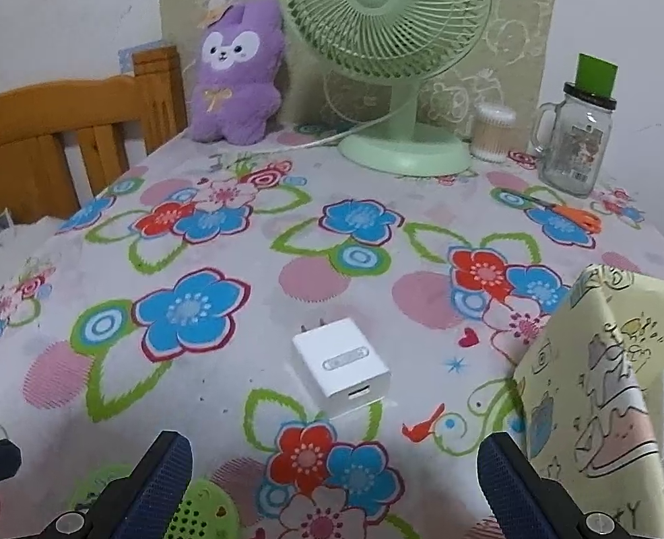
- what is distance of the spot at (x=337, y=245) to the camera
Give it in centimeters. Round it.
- 35 centimeters.
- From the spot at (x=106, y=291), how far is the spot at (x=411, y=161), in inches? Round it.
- 14 inches.
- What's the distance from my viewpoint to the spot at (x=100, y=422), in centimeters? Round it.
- 20 centimeters.
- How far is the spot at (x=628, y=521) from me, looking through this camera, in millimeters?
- 84 millimeters.
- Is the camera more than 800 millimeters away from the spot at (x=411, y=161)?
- No.
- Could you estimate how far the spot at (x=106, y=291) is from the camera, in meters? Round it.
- 0.30 meters.
